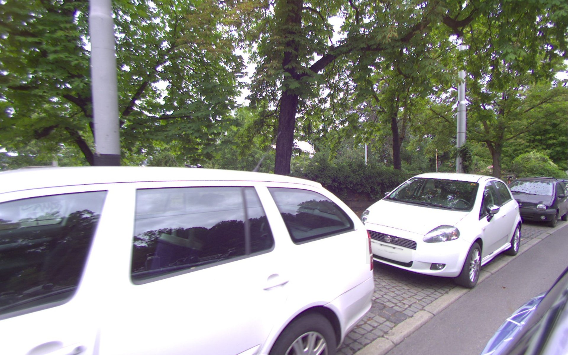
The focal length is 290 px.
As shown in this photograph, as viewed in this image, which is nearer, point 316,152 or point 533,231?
point 533,231

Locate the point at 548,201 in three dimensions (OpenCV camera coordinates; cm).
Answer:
(809, 79, 886)

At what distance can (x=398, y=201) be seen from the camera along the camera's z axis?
15.5ft

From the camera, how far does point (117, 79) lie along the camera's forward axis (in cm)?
322

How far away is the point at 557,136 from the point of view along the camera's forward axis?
1020 inches

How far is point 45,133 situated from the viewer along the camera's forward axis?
963 centimetres

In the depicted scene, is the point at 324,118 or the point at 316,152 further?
the point at 316,152

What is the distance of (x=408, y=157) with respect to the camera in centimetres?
5449

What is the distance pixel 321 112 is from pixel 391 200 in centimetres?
696

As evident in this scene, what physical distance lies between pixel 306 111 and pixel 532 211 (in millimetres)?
7890

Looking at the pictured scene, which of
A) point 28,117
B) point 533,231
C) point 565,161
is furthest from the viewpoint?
point 565,161

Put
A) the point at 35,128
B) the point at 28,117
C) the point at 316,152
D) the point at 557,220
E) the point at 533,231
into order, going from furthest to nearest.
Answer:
1. the point at 316,152
2. the point at 28,117
3. the point at 35,128
4. the point at 557,220
5. the point at 533,231

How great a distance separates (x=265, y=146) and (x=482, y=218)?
9.48 meters

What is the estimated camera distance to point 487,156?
30.2 metres

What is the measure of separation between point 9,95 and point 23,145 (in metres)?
19.0

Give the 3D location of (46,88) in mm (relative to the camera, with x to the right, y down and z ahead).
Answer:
(-6376, -2235, 8003)

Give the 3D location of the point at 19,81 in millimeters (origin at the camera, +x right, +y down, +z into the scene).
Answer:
(-5354, -1826, 6035)

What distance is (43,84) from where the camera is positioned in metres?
7.88

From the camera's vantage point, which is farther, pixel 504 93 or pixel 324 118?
pixel 504 93

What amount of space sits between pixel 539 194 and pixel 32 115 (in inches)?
755

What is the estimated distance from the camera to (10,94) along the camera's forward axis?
678 cm

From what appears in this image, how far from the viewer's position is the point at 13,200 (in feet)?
3.48

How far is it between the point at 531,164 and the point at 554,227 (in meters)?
15.0
